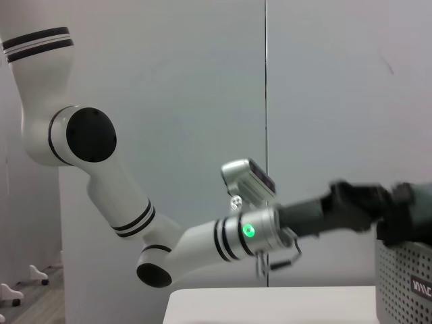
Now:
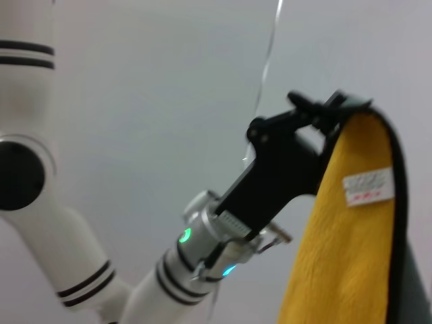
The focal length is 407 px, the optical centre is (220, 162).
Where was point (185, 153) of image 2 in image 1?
[211, 77]
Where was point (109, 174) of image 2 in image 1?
[149, 113]
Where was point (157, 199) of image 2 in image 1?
[197, 125]
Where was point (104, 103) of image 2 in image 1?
[127, 49]
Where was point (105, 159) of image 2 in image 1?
[143, 100]
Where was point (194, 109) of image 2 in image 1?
[209, 32]
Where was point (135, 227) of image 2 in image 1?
[184, 154]
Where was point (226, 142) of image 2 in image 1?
[246, 56]
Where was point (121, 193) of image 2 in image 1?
[164, 127]
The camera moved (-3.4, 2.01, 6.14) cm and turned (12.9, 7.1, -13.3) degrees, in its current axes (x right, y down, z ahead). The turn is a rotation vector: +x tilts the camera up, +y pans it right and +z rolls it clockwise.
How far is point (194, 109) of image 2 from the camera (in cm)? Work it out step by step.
Same point in image 1: (209, 32)
Lens distortion: small
With the camera's turn undone = (209, 32) rotated by (-12.9, -7.1, 13.3) degrees = (179, 122)
Shift in x = 179 - 194 = -15 px
Pixels from centre = 179 - 220 = -41 px
Depth = (focal length · move right - pixels from centre · move ahead) / shift = (407 · (-3.4) - (-41) · 6.14) / (-15) = (-1383.8 - (-251.74)) / (-15) = -1132.06 / (-15) = 75.5 cm
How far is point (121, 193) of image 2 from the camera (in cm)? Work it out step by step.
Same point in image 1: (164, 127)
Lens distortion: small
With the camera's turn undone = (164, 127) rotated by (-12.9, -7.1, 13.3) degrees = (111, 200)
Shift in x = 111 - 121 = -10 px
Pixels from centre = 111 - 220 = -109 px
Depth = (focal length · move right - pixels from centre · move ahead) / shift = (407 · (-3.4) - (-109) · 6.14) / (-10) = (-1383.8 - (-669.26)) / (-10) = -714.54 / (-10) = 71.5 cm
